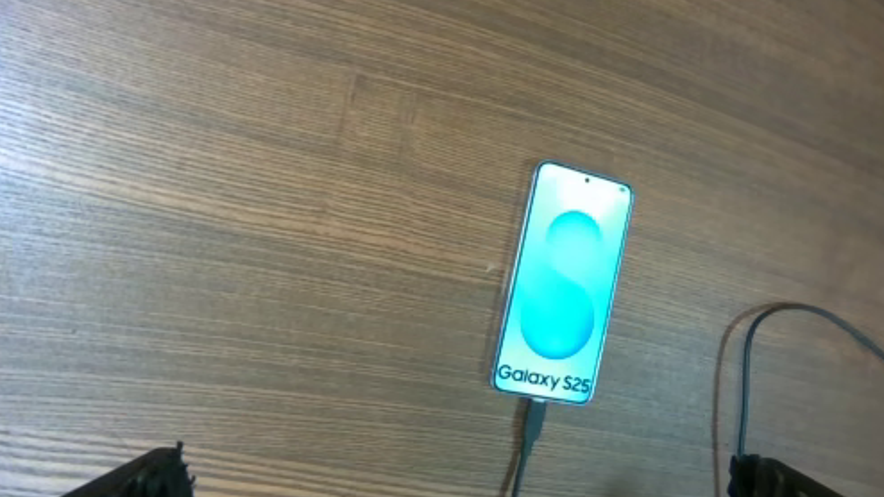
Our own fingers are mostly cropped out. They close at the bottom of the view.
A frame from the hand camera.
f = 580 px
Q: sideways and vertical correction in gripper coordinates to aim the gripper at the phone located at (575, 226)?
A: 65 mm right, 60 mm down
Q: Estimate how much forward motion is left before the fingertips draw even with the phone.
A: 275 mm
